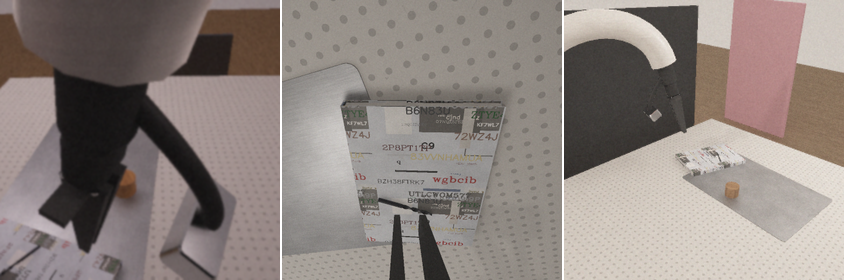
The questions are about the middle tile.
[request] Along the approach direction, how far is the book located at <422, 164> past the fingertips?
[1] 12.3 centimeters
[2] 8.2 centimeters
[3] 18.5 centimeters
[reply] [1] 12.3 centimeters
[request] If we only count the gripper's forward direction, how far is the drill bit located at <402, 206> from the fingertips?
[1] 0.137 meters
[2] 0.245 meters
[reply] [1] 0.137 meters
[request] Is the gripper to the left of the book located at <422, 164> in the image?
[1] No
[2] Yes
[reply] [2] Yes
